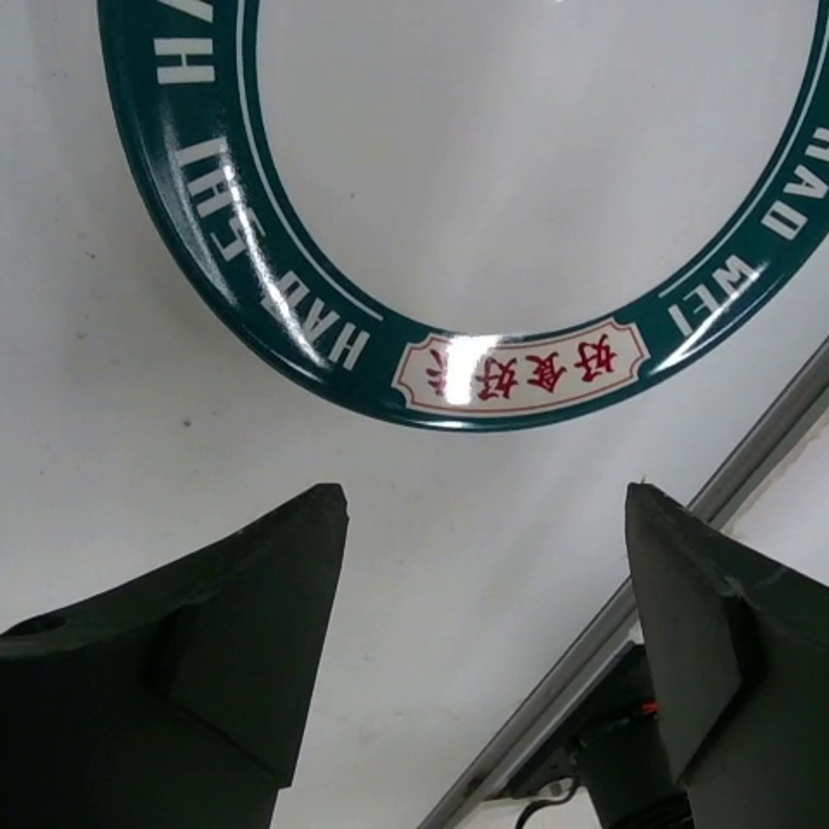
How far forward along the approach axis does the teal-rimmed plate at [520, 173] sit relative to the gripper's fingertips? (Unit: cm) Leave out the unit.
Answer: 7.7
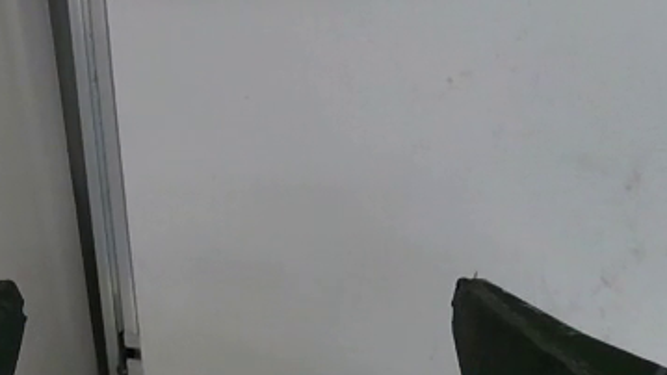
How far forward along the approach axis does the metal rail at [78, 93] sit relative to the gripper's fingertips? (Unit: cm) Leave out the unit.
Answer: 28.5
